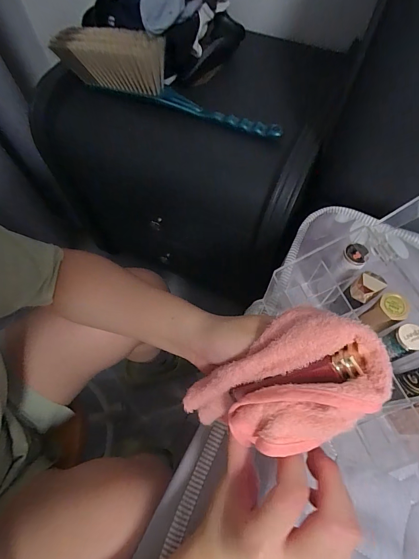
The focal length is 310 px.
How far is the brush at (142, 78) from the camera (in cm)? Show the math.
Edge pixels: (58, 58), (280, 128)
True size across the line of sight ≈ 36.4 cm
Apparent size = √((280 - 58)² + (128 - 58)²) = 233 px
Distance from the camera = focal length × true size / apparent size = 310 × 36.4 / 233 = 48.4 cm
